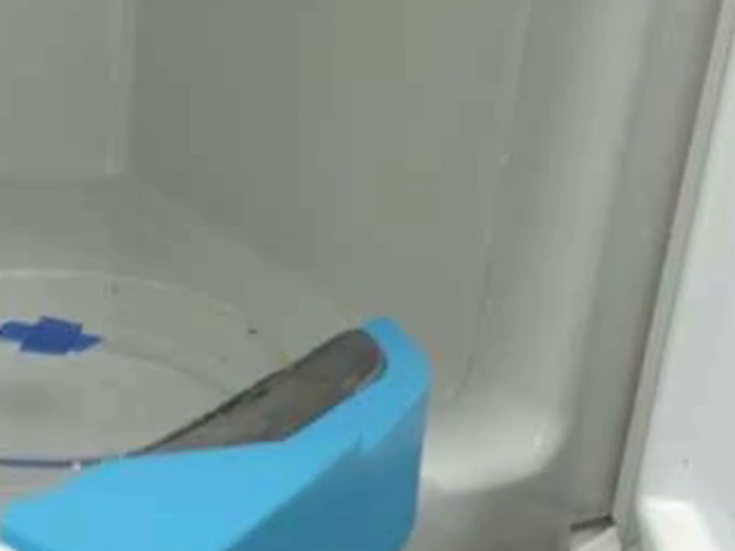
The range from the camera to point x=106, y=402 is 214 millimetres.
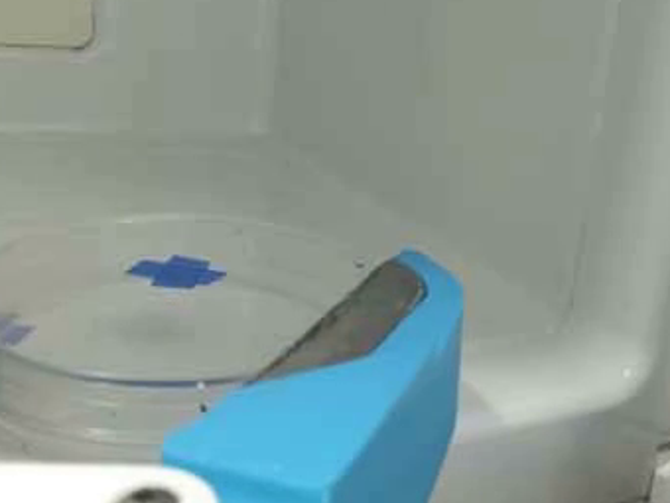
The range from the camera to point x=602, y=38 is 211 millimetres.
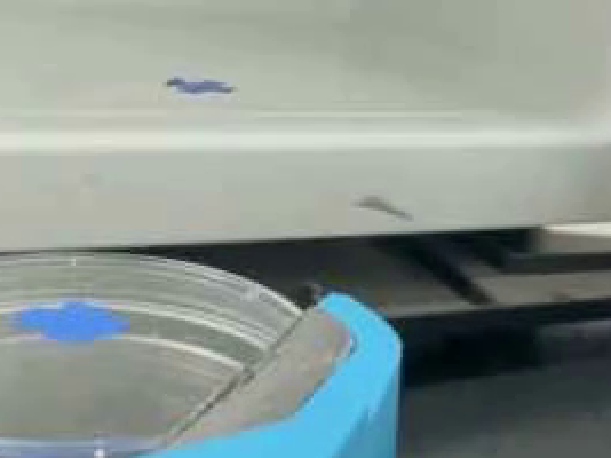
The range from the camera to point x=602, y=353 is 335 millimetres.
